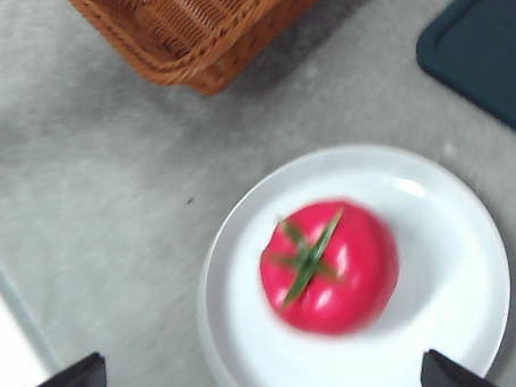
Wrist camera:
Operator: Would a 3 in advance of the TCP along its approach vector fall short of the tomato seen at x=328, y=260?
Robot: yes
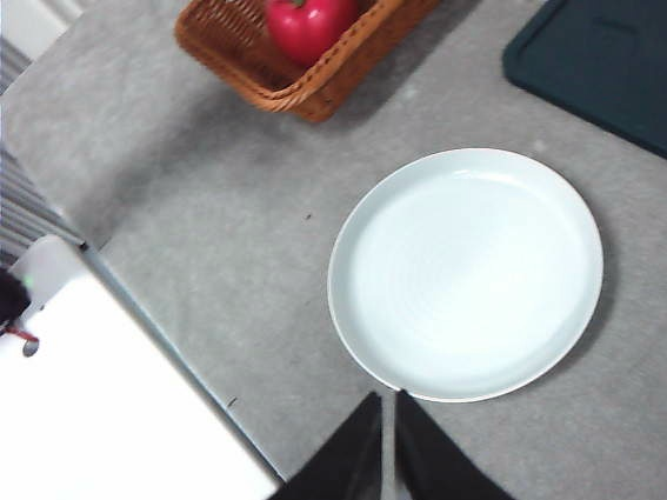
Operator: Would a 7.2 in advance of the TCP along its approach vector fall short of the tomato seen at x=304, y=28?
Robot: yes
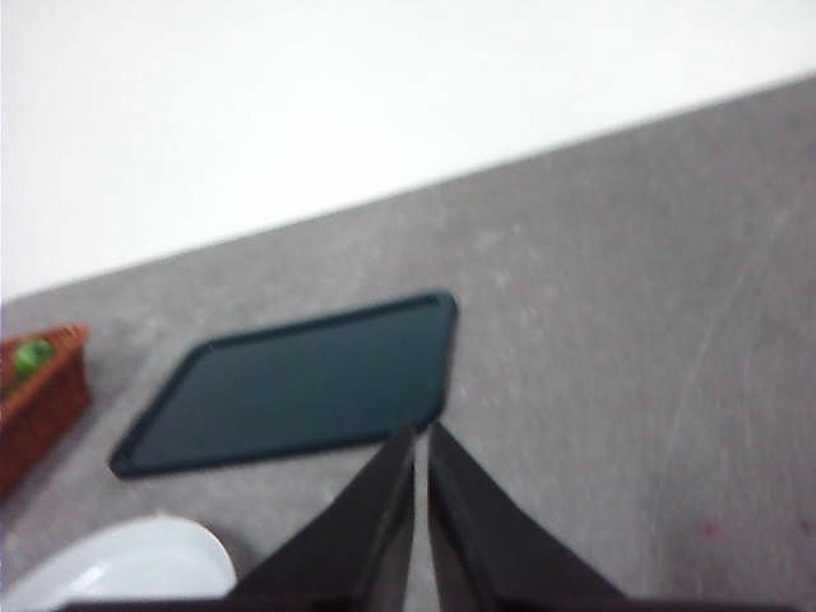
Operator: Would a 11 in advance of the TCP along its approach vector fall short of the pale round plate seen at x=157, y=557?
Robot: no
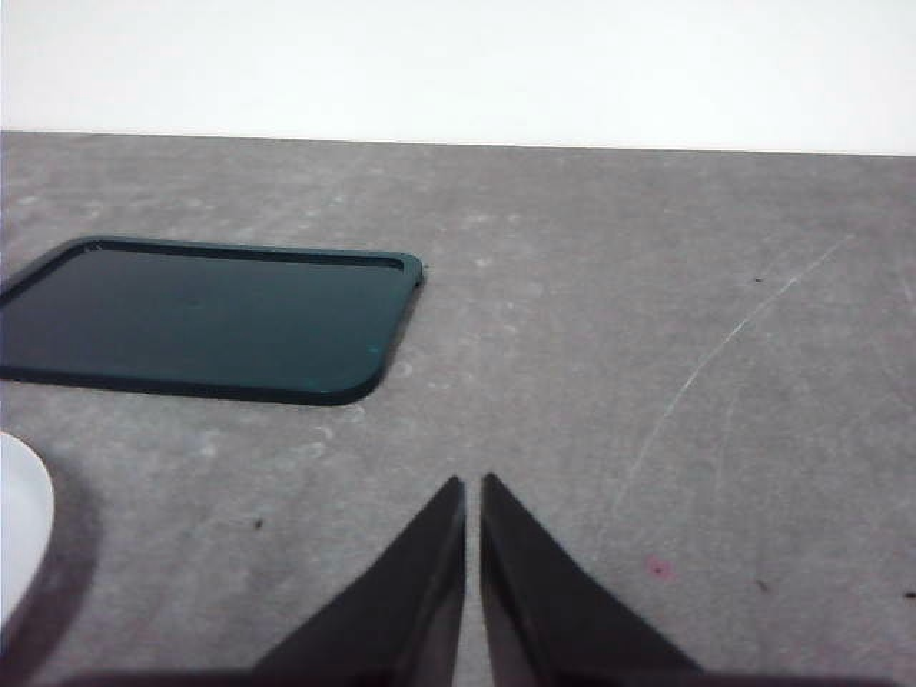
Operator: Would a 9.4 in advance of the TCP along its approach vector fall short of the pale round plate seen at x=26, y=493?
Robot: no
